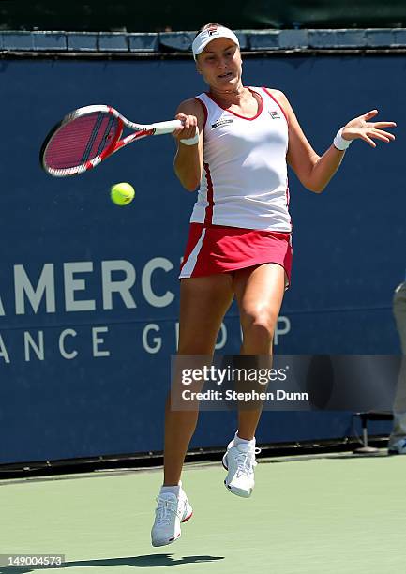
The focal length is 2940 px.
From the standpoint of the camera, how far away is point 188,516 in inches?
393

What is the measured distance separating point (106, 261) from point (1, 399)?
0.88 m

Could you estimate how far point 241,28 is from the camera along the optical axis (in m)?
15.2

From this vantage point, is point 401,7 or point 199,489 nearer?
point 199,489

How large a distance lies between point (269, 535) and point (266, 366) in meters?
0.74

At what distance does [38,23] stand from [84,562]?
5641mm

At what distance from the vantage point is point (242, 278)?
9.95 meters

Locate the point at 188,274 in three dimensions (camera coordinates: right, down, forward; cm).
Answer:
(-5, -4, 996)

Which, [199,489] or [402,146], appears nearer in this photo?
[199,489]

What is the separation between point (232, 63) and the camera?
395 inches

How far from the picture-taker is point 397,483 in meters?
12.9

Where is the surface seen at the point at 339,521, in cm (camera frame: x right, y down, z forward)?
(51, 87, 1087)

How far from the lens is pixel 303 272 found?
15.1 metres

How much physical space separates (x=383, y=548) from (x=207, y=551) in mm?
631

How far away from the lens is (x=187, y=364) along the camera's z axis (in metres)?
9.81

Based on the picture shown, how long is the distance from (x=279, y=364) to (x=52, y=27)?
2.15 meters

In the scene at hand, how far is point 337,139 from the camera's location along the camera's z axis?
10.1 metres

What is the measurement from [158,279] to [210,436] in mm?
881

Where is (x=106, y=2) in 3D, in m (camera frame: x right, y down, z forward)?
(-0.49, -1.44, 14.87)

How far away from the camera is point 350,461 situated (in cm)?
1464
